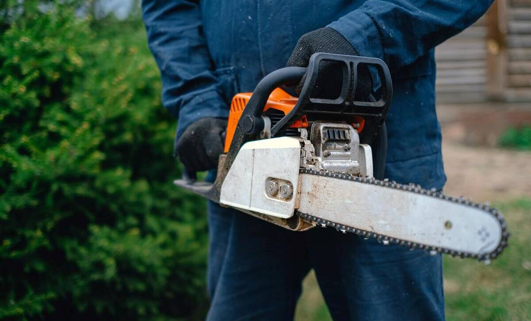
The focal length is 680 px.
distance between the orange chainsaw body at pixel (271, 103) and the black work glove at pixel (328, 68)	13.5 cm.
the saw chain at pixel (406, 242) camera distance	100.2 cm.
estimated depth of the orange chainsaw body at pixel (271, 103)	118.9 cm.
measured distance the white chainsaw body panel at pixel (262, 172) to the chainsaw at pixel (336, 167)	12.2 cm.
